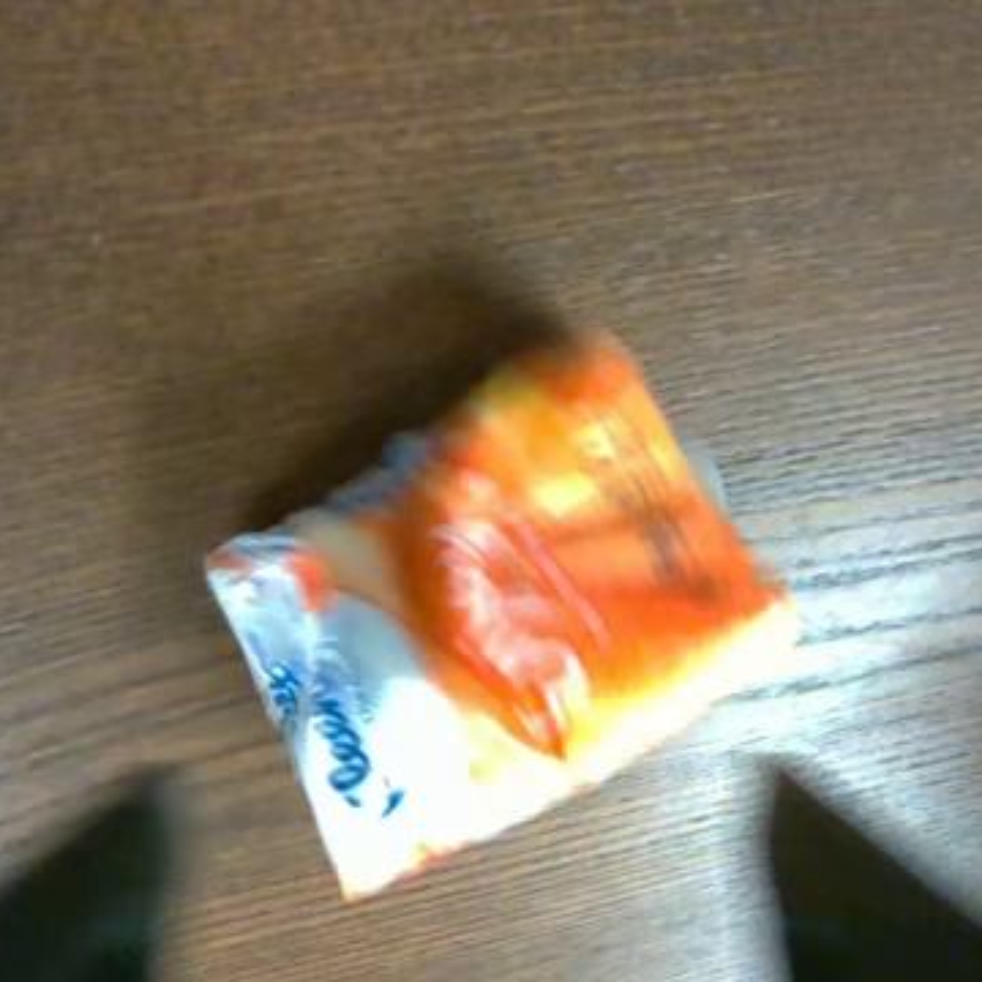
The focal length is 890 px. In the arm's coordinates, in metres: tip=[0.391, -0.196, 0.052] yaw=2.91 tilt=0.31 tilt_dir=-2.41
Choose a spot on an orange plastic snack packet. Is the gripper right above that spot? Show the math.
Orange plastic snack packet: pixel (503, 615)
Going straight down, the gripper lands at: (448, 758)
Offset right in the picture ≈ 0.007 m
Offset up in the picture ≈ 0.016 m
Picture right, in the arm's axes = (cos(yaw), sin(yaw)) = (cos(2.91), sin(2.91)) = (-0.973, 0.230)
Picture up, in the arm's axes = (-sin(yaw), cos(yaw)) = (-0.230, -0.973)
Move = offset right * picture right + offset up * picture up = 0.007 * (-0.973, 0.230) + 0.016 * (-0.230, -0.973) = (-0.010, -0.014) m
Goal = tip + move = (0.391, -0.196) + (-0.010, -0.014) = (0.381, -0.210) m
Distance to move = sqrt((-0.010)^2 + (-0.014)^2) = 0.017 m
Lined up (within 0.02 m)? 0.017 < 0.02, so yes
